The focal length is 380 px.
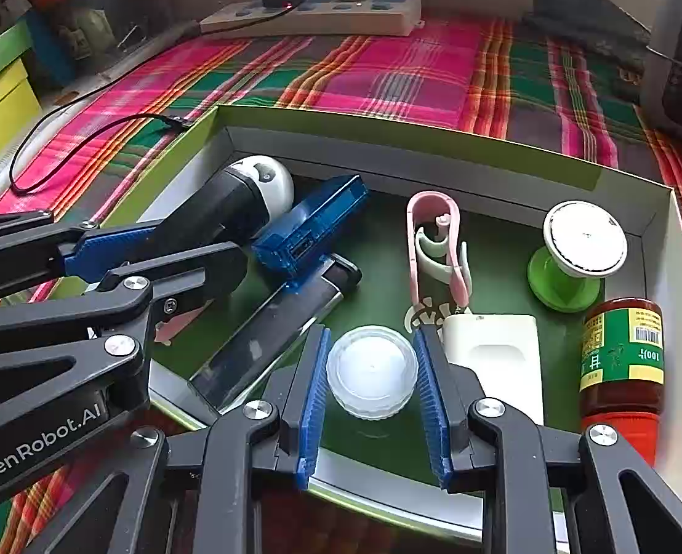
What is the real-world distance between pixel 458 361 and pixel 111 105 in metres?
0.394

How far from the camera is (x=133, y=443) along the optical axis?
6.7cm

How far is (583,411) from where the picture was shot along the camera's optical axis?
99 mm

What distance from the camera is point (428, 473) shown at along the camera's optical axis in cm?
11.1

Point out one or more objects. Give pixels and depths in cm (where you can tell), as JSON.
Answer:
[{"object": "box", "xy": [660, 260], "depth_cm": 11.9}, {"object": "clear plastic lid", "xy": [372, 372]}]

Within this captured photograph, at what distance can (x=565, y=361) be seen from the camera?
12.3cm

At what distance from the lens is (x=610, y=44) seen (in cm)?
25.3

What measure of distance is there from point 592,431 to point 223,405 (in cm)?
11.2

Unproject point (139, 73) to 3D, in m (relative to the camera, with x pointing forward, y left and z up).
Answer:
(0.352, 0.243, 0.230)

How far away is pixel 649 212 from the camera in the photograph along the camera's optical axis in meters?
0.129

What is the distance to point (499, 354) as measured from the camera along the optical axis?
109 mm

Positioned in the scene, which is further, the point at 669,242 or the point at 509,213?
the point at 509,213

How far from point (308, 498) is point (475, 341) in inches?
3.00

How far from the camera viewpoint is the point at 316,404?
0.090 metres

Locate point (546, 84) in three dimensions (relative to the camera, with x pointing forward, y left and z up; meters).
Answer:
(0.237, -0.160, 0.149)

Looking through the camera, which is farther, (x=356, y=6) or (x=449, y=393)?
(x=356, y=6)

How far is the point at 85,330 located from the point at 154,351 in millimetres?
77

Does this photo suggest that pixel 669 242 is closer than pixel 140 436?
No
